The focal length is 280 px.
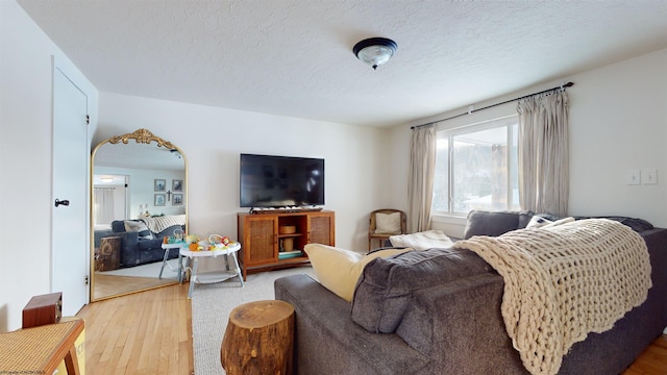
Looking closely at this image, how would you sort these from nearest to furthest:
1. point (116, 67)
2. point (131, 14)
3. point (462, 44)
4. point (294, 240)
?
1. point (131, 14)
2. point (462, 44)
3. point (116, 67)
4. point (294, 240)

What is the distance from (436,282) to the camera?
0.85 meters

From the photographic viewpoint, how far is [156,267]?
318 cm

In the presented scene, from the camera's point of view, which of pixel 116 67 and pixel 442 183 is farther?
pixel 442 183

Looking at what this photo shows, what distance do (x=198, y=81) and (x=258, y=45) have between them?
100cm

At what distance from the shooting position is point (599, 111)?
2422mm

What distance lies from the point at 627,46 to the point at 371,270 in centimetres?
268

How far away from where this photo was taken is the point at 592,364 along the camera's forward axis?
1.31 metres

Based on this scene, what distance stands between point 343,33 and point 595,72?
2259mm

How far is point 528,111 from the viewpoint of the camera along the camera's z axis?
2.87 meters

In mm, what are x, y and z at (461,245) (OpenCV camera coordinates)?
(487, 221, 1083)

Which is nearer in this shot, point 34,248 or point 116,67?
point 34,248

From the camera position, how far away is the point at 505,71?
8.21 ft

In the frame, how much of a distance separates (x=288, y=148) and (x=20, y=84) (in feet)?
8.67

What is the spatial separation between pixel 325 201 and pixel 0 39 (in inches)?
134

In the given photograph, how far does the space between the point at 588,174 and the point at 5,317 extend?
4140mm

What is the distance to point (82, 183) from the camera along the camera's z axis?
260cm

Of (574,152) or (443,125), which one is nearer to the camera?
(574,152)

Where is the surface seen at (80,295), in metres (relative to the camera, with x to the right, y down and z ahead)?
(-2.25, 0.96, 2.53)

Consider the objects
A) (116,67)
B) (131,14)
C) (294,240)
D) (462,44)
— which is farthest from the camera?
(294,240)

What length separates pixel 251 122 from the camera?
3.74 meters

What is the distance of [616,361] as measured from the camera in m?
1.50

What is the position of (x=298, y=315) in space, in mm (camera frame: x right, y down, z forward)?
(-151, 552, 1228)
